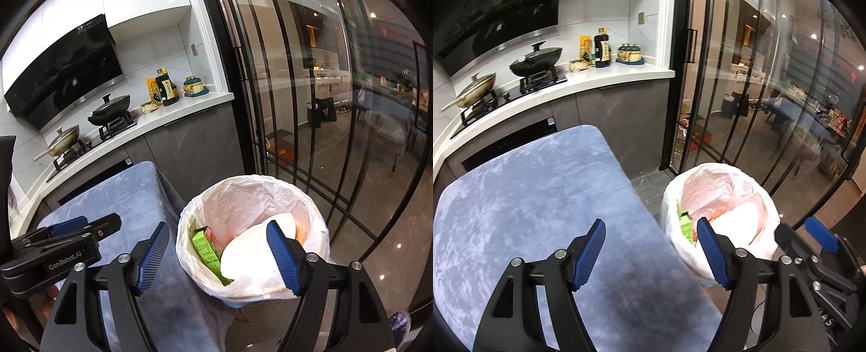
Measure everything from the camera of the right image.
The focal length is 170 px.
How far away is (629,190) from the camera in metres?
0.302

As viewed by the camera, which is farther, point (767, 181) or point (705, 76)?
point (705, 76)

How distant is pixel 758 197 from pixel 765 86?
0.429 m

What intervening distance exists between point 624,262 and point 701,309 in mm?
131

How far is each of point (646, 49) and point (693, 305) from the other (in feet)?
3.913

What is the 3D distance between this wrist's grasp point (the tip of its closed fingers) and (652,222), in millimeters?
137

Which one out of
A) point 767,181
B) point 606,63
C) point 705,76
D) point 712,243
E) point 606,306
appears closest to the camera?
point 712,243

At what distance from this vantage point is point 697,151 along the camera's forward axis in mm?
946

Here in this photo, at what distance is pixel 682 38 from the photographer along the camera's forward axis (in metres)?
0.658

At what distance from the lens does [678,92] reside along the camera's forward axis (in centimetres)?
89.8

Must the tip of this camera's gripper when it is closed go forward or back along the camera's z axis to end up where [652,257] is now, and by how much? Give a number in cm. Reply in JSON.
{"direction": "forward", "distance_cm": 9.0}

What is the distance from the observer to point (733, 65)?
50.9 centimetres

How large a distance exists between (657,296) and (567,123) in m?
0.757

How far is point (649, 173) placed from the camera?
129.7 cm

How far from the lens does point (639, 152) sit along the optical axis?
1.071m

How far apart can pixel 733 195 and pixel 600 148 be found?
0.350 metres

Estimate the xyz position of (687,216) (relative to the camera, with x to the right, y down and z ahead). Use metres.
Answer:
(0.069, 0.074, 0.296)

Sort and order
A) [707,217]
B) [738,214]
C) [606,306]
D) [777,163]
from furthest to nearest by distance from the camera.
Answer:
[777,163]
[707,217]
[738,214]
[606,306]

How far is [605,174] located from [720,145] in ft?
2.117

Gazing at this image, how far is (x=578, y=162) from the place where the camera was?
34.1cm

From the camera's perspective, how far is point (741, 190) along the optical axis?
0.368 m

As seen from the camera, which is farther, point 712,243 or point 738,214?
point 738,214

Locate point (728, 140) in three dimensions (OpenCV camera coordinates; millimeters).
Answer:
(367, -161, 703)

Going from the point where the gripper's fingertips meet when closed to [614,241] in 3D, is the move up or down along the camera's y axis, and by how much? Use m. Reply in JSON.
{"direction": "down", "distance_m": 0.064}

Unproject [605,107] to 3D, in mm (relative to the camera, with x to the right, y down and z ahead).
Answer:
(-215, -328, 733)

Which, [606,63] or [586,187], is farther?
[606,63]

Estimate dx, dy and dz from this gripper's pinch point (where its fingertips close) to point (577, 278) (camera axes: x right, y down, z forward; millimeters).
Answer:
(-32, 11, -71)
